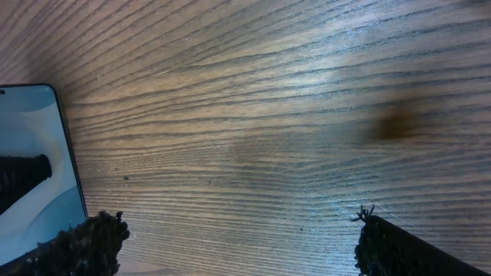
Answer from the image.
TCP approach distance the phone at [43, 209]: 0.10 m.
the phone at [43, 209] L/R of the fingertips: Left.
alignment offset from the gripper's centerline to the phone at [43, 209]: 0.18 m to the left and 0.08 m down.
